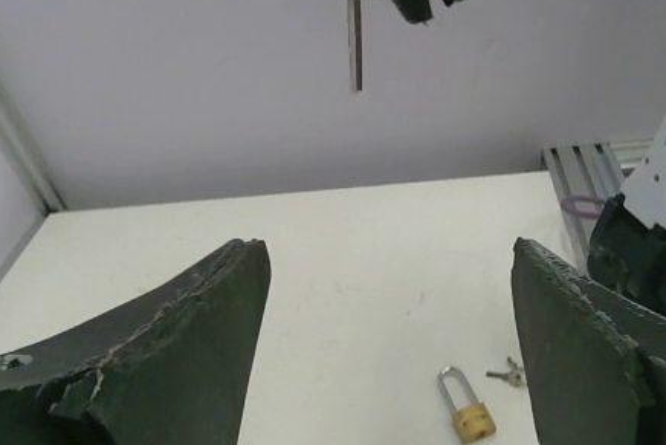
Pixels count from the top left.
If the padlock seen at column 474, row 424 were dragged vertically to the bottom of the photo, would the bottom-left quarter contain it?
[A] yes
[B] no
[B]

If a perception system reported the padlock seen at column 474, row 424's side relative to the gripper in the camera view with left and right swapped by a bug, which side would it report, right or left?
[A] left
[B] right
[A]

